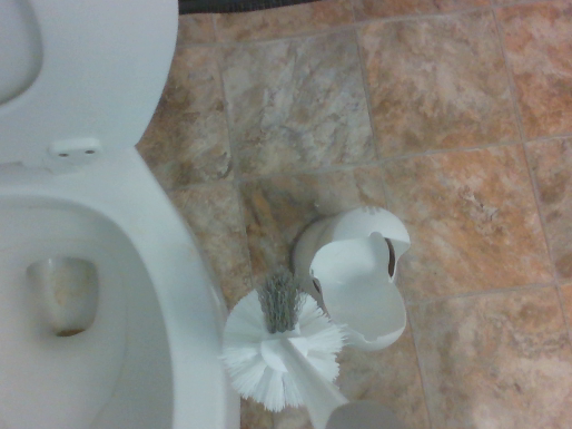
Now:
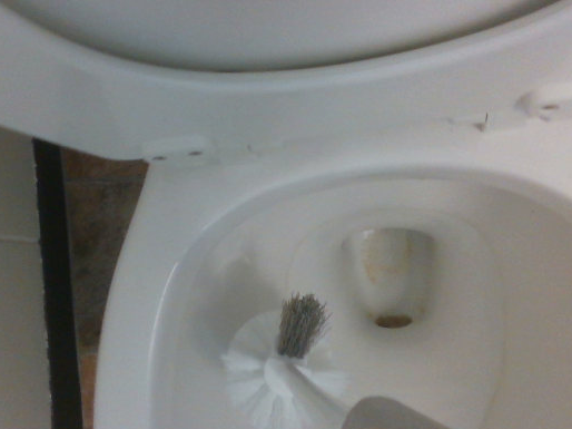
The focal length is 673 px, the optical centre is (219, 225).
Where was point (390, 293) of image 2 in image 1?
[72, 312]
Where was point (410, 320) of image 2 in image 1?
[82, 330]
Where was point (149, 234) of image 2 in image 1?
out of view
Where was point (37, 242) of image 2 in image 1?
out of view
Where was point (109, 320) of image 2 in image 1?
out of view
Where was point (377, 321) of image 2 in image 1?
[59, 333]
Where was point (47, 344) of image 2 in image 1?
out of view
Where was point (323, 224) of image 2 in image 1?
[0, 252]
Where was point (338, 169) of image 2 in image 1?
out of view
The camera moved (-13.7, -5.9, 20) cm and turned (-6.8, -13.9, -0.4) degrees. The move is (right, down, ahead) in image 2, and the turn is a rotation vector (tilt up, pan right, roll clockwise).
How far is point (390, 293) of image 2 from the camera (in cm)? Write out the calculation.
In image 1: (72, 312)
Lens distortion: small
Corrected for the turn = (72, 312) rotated by (6.8, 13.9, 0.4) degrees = (238, 230)
Shift in x = 238 − 390 = -152 px
Pixels from centre = 238 − 219 = 19 px
Depth = (focal length × move right − pixels from centre × move ahead) / shift = (673 × (-13.7) − 19 × 20) / (-152) = (-9220.1 − 380) / (-152) = -9600.1 / (-152) = 63.2 cm
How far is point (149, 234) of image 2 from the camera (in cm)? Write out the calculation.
In image 1: out of view, so can't triangulate
Depth ≈ 40.6 cm
